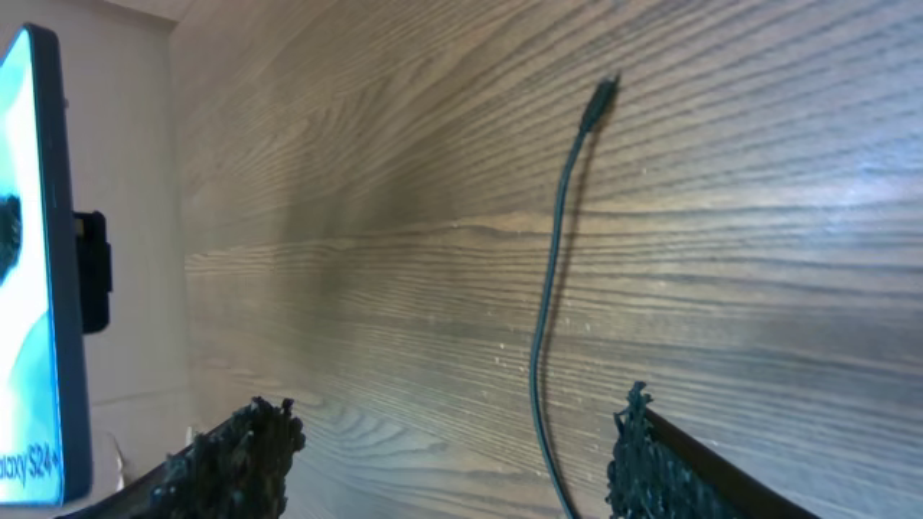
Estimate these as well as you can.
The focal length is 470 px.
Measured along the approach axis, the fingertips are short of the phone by 26 mm.
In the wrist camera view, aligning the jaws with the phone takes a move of 120 mm left and 38 mm down.
